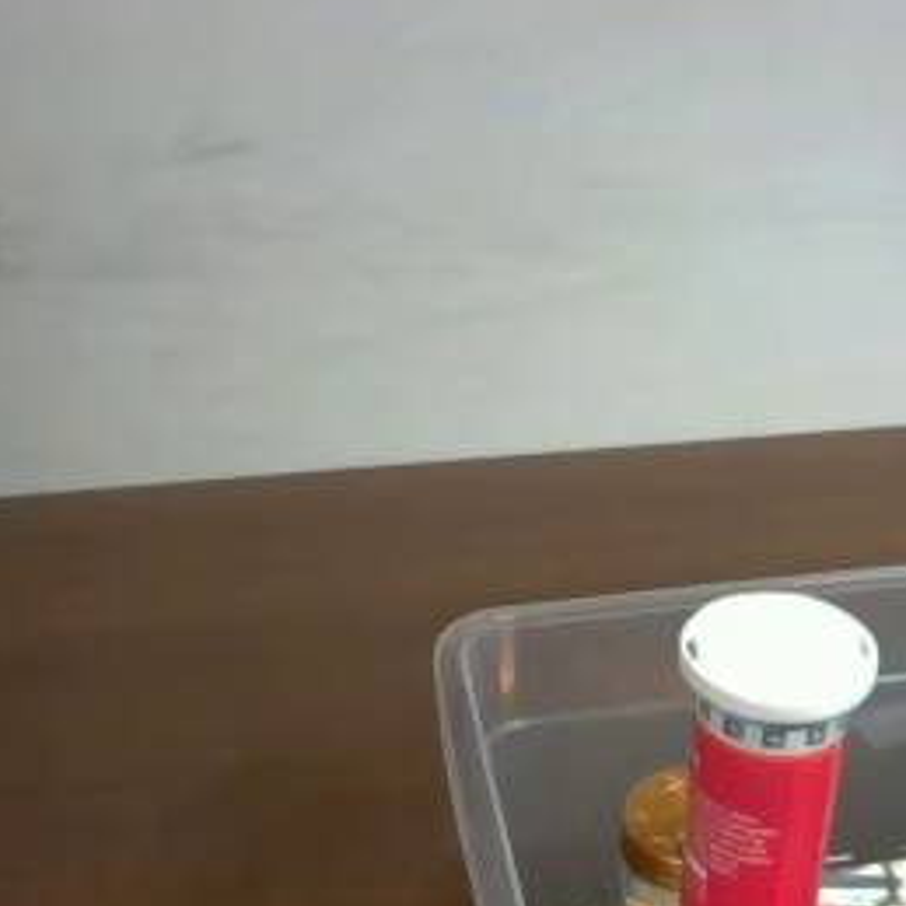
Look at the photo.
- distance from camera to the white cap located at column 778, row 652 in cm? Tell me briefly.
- It's 20.2 cm away.
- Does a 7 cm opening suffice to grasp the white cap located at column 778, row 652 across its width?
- yes
